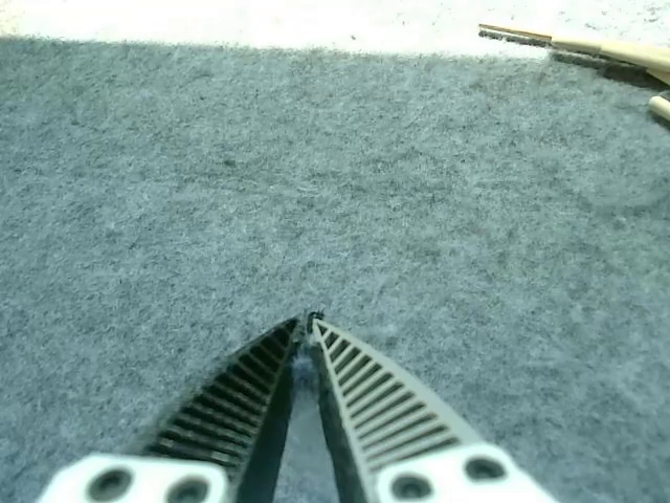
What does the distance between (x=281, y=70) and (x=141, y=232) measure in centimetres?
10.9

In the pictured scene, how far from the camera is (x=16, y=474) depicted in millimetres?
178

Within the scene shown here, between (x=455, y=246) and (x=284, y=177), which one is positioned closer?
(x=455, y=246)

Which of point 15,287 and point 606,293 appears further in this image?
point 15,287

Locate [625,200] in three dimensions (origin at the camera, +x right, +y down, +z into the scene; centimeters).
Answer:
(11.0, -1.9, 18.0)

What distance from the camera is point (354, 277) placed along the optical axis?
18.7 cm

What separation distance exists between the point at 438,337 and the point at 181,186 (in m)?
0.138

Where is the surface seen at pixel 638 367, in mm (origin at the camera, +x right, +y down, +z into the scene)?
(99, 38, 154)

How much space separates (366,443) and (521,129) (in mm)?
164

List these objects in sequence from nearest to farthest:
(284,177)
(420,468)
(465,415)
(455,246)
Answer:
(420,468) → (465,415) → (455,246) → (284,177)

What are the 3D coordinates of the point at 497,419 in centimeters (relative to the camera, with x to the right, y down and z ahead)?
(5.3, 5.5, 15.5)

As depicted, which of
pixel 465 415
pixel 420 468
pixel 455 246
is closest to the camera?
pixel 420 468

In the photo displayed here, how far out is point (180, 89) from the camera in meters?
0.256

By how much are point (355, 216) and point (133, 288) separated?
10.0 cm

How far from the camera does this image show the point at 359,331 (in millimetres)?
177

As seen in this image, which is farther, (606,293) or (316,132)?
(316,132)

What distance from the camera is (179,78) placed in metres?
0.260

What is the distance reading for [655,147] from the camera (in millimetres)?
187

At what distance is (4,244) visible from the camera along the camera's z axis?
228mm

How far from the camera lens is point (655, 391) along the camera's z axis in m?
0.150

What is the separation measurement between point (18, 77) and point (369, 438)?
0.317m

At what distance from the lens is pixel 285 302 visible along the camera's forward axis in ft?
0.616

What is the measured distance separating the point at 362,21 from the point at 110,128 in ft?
0.477
